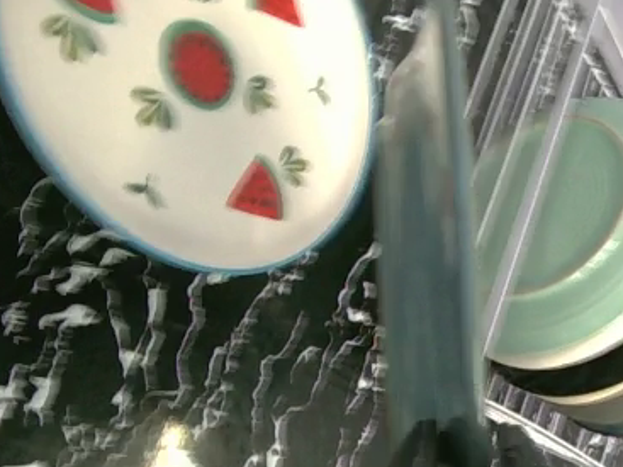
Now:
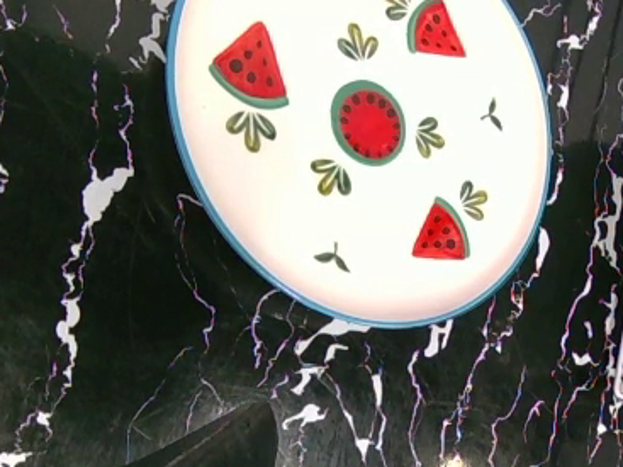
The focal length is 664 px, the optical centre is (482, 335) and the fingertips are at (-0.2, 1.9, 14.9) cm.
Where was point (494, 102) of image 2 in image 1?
[323, 78]
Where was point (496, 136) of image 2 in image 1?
[321, 110]
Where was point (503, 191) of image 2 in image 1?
[321, 164]
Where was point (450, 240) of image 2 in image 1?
[266, 199]
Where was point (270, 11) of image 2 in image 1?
out of view
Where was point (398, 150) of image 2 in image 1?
[225, 99]
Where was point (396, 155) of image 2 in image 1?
[222, 104]
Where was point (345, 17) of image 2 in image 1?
out of view
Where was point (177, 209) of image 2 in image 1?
out of view
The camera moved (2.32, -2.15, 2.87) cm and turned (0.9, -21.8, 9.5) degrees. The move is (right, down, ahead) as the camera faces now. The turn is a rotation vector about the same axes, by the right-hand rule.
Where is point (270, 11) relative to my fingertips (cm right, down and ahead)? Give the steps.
Same point in image 1: out of view, so can't triangulate
Depth by eye ≈ 29.5 cm
Right of the camera ≈ -9.5 cm
Down from the camera ≈ -14.6 cm
From the fingertips = (right, down, depth) - fingertips = (-9.5, -14.6, 29.5) - (-0.2, 1.9, 14.9) = (-9.3, -16.5, 14.6) cm
Is that point where the fingertips would close? no
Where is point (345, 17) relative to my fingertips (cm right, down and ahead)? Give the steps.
Same point in image 1: out of view, so can't triangulate
Depth by eye ≈ 31.9 cm
Right of the camera ≈ -6.7 cm
Down from the camera ≈ -15.4 cm
From the fingertips = (right, down, depth) - fingertips = (-6.7, -15.4, 31.9) - (-0.2, 1.9, 14.9) = (-6.5, -17.3, 17.0) cm
Is that point where the fingertips would close? no
